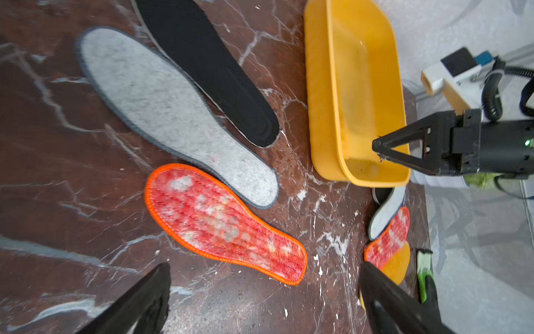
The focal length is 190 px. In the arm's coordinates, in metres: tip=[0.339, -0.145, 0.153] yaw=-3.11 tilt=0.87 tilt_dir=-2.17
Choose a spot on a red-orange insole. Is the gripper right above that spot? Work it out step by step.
Red-orange insole: at (225, 222)
Where the gripper would land: (196, 237)
Offset right in the picture ≈ 0.032 m
Offset up in the picture ≈ 0.013 m
Picture right, in the arm's axes = (cos(yaw), sin(yaw)) = (cos(-3.11), sin(-3.11)) = (-1.000, -0.032)
Picture up, in the arm's axes = (-sin(yaw), cos(yaw)) = (0.032, -1.000)
Move = offset right × picture right + offset up × picture up = 0.032 × (-1.000, -0.032) + 0.013 × (0.032, -1.000) = (-0.032, -0.014) m
New position = tip + move = (0.339, -0.145) + (-0.032, -0.014) = (0.307, -0.159) m
Distance to move = √((-0.032)² + (-0.014)²) = 0.035 m
Lined up (within 0.02 m)? 0.035 ≥ 0.02, so no
